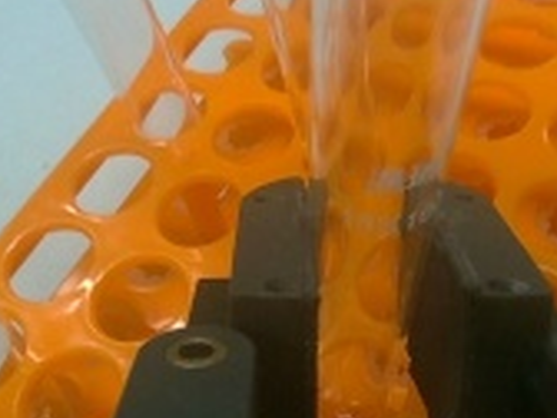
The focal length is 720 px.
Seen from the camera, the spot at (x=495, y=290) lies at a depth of 7.8 centimeters.
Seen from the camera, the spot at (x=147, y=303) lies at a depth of 14.0 centimeters.
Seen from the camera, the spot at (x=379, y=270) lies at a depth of 8.5 centimeters.
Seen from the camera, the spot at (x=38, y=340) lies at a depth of 13.5 centimeters.
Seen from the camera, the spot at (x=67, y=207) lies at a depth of 15.6 centimeters.
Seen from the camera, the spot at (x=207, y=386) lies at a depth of 6.9 centimeters.
